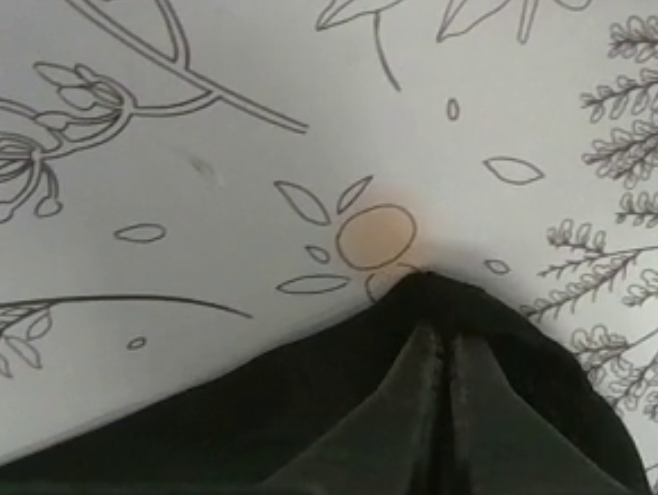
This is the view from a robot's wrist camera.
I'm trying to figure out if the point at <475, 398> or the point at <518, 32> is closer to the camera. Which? the point at <475, 398>
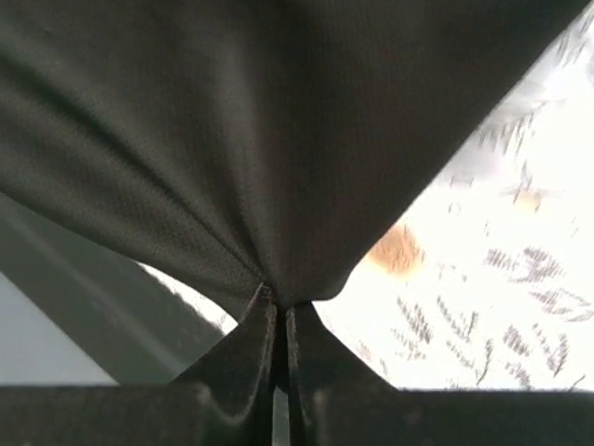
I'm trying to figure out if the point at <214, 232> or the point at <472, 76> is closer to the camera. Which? the point at <214, 232>
